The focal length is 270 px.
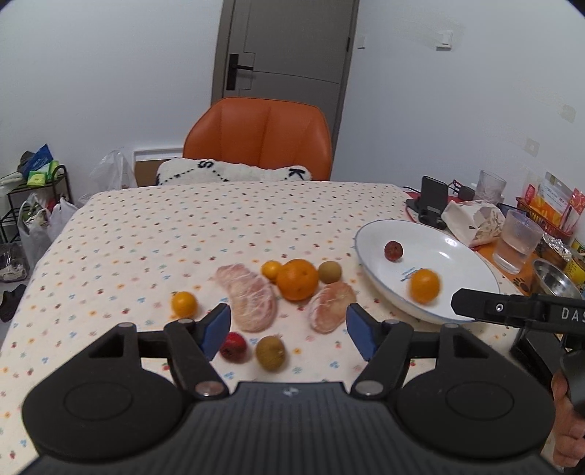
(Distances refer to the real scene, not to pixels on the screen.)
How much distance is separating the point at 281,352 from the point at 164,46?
1.724 m

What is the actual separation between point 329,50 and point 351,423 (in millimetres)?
1937

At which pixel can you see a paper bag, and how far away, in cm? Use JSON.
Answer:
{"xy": [472, 219], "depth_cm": 40.8}

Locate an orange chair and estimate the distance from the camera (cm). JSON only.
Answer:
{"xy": [257, 141], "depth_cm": 84.2}

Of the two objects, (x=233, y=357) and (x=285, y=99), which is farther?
(x=285, y=99)

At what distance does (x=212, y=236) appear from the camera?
358 millimetres

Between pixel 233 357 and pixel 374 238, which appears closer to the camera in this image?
pixel 233 357

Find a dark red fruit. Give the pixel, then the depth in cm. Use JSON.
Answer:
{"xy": [393, 251], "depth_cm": 34.5}

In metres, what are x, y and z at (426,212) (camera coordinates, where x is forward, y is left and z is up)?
(0.497, -0.274, 0.065)

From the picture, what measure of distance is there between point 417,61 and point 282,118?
83.4cm

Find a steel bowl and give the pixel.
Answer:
(555, 279)

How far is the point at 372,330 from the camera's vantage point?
0.108m

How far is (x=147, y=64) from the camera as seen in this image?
1.176 meters

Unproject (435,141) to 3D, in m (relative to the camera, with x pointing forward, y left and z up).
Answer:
(1.027, -0.644, 0.455)

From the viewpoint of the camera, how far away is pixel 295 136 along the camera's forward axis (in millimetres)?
801

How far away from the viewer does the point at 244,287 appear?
0.865 feet

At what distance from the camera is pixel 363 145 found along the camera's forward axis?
154.8 centimetres

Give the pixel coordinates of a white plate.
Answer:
(453, 237)

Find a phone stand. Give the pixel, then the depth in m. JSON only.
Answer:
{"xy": [433, 201], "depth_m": 0.501}

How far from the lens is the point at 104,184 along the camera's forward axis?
49.31 inches

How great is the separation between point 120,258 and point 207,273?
0.119 m

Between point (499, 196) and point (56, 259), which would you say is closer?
point (56, 259)

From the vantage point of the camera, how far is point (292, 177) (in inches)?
29.70
